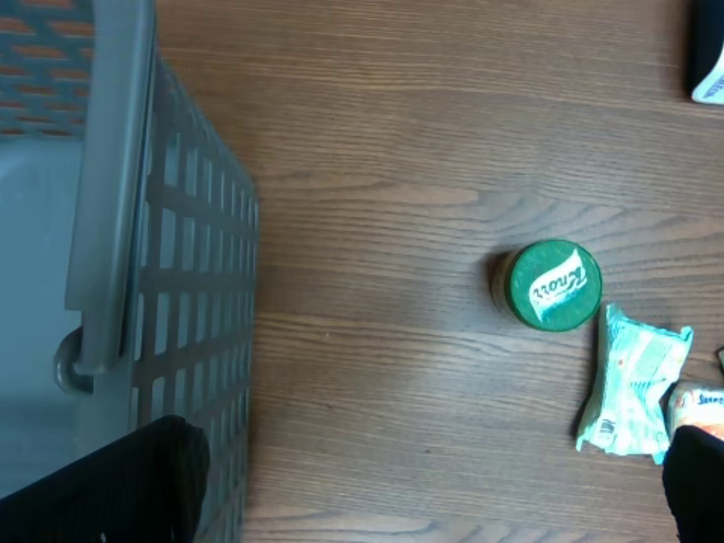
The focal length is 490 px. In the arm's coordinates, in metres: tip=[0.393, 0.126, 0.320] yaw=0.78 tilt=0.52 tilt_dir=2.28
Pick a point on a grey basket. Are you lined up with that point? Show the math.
Grey basket: at (101, 202)
Going straight down, the gripper lands at: (411, 335)
Error right in the picture ≈ -0.098 m
Error up in the picture ≈ 0.057 m
Picture right, in the arm's axes = (cos(yaw), sin(yaw)) = (cos(0.78), sin(0.78)) = (0.711, 0.703)
Picture up, in the arm's axes = (-sin(yaw), cos(yaw)) = (-0.703, 0.711)
Move = error right × picture right + error up × picture up = -0.098 × (0.711, 0.703) + 0.057 × (-0.703, 0.711) = (-0.110, -0.028) m
Goal = tip + move = (0.393, 0.126) + (-0.110, -0.028) = (0.283, 0.098) m
Distance to move = √((-0.110)² + (-0.028)²) = 0.114 m
Lined up (within 0.02 m)? 0.114 ≥ 0.02, so no
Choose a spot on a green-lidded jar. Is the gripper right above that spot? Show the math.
Green-lidded jar: at (546, 281)
Going straight down, the gripper lands at: (411, 335)
Error right in the picture ≈ 0.092 m
Error up in the picture ≈ 0.044 m
Picture right, in the arm's axes = (cos(yaw), sin(yaw)) = (cos(0.78), sin(0.78)) = (0.711, 0.703)
Picture up, in the arm's axes = (-sin(yaw), cos(yaw)) = (-0.703, 0.711)
Move = error right × picture right + error up × picture up = 0.092 × (0.711, 0.703) + 0.044 × (-0.703, 0.711) = (0.034, 0.096) m
Goal = tip + move = (0.393, 0.126) + (0.034, 0.096) = (0.427, 0.222) m
Distance to move = √(0.034² + 0.096²) = 0.102 m
Lined up (within 0.02 m)? 0.102 ≥ 0.02, so no
